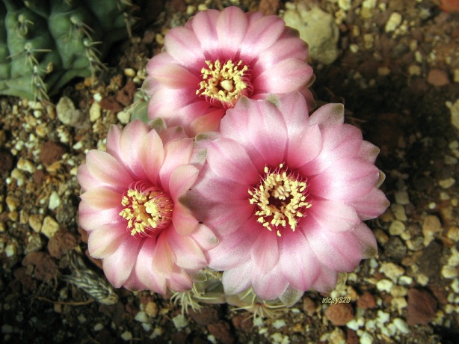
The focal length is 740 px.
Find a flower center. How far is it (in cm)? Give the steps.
Pixel: (280, 199)
Edge pixels: (277, 235), (282, 164)
Apparent span = √((282 - 277)² + (235 - 164)²) = 71 px
Real span ≈ 1.8 cm
Distance = focal length × real span / apparent span = 740 × 1.8 / 71 = 18.8 cm
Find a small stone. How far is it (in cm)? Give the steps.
Pixel: (421, 306)
Edge pixels: (420, 289), (421, 324)
Apparent span = √((421 - 420)² + (324 - 289)²) = 35 px
Real span ≈ 1.2 cm
Distance = focal length × real span / apparent span = 740 × 1.2 / 35 = 25.4 cm
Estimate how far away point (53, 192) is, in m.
0.285
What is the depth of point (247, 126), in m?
0.186
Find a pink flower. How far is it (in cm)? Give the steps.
Pixel: (287, 197)
Edge pixels: (279, 298), (296, 93)
Apparent span = √((296 - 279)² + (298 - 93)²) = 206 px
Real span ≈ 5.1 cm
Distance = focal length × real span / apparent span = 740 × 5.1 / 206 = 18.3 cm
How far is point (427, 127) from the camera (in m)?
0.281
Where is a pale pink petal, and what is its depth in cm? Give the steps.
Pixel: (344, 180)
Edge pixels: (308, 189), (378, 172)
Apparent span = √((378 - 308)² + (189 - 172)²) = 72 px
Real span ≈ 1.8 cm
Distance = focal length × real span / apparent span = 740 × 1.8 / 72 = 18.5 cm
